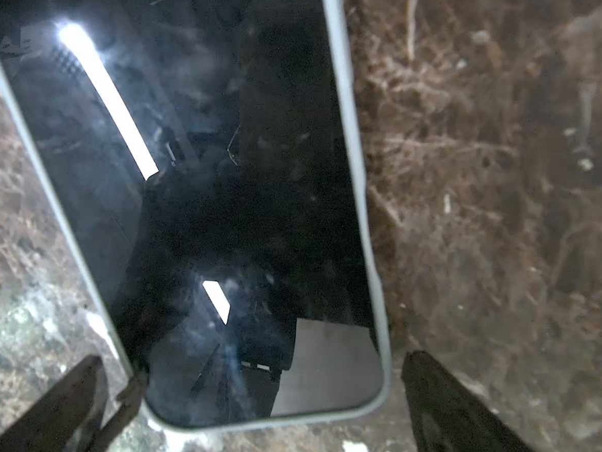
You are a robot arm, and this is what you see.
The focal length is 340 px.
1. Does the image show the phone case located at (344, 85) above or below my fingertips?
above
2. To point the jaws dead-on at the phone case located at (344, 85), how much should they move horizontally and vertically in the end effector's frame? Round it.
2 centimetres right / 7 centimetres up
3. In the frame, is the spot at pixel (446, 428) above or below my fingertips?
below
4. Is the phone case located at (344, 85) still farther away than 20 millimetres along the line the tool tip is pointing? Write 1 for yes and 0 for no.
0
